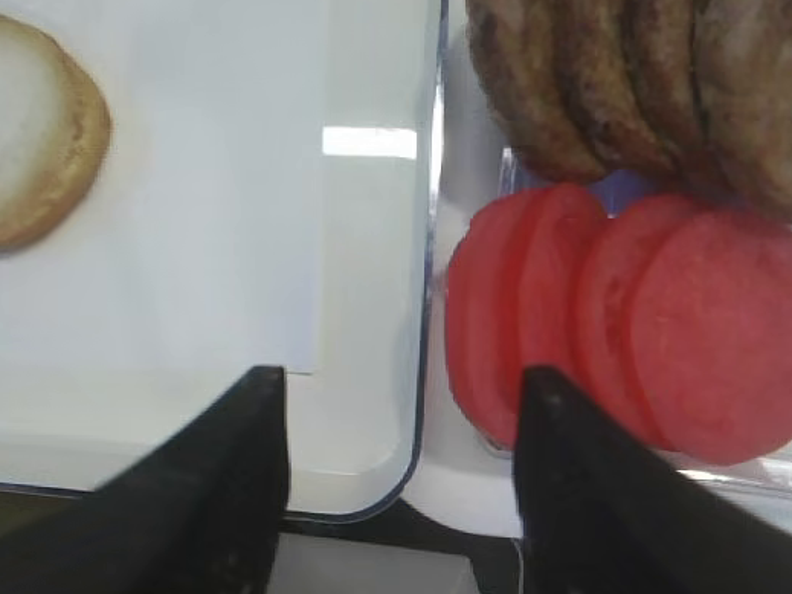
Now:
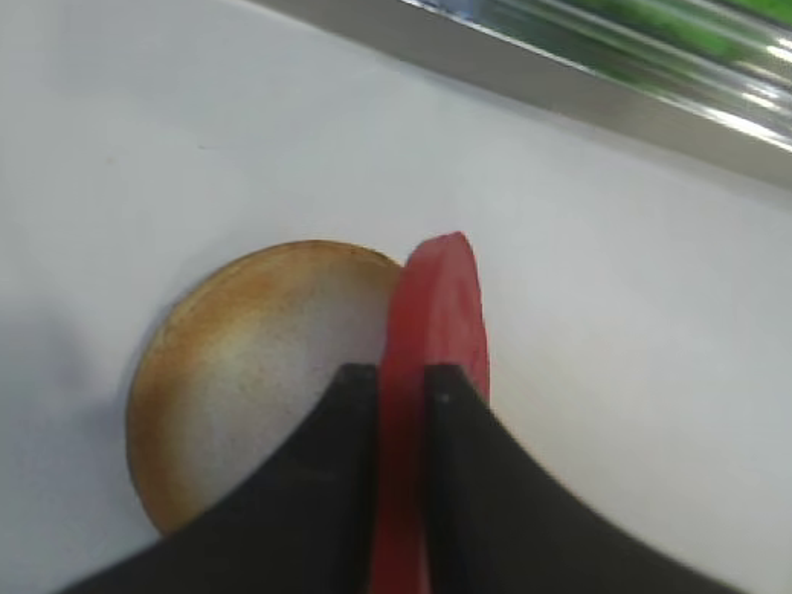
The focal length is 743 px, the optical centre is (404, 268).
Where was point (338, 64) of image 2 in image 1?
out of view
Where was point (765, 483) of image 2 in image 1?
[295, 59]
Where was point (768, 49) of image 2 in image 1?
out of view
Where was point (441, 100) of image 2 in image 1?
out of view
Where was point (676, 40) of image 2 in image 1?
out of view
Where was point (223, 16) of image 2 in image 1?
out of view
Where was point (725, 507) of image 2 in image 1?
[274, 86]
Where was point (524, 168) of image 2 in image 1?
out of view
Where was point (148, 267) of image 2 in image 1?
out of view
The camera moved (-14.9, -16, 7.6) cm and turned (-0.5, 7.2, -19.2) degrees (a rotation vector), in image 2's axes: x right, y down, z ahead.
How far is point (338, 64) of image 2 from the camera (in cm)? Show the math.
In image 1: out of view, so can't triangulate
Depth ≈ 22.0 cm
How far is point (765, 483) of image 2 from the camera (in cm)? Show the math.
In image 1: (295, 59)
Lens distortion: small
Corrected for the turn = (295, 59) rotated by (0.5, -7.2, 19.2) degrees = (277, 7)
Disparity in x = 277 - 765 = -488 px
Pixels from centre = 277 - 404 = -127 px
Depth = (focal length × move right - pixels from centre × move ahead) / disparity = (743 × (-14.9) - (-127) × 7.6) / (-488) = (-11070.7 - (-965.2)) / (-488) = -10105.5 / (-488) = 20.7 cm
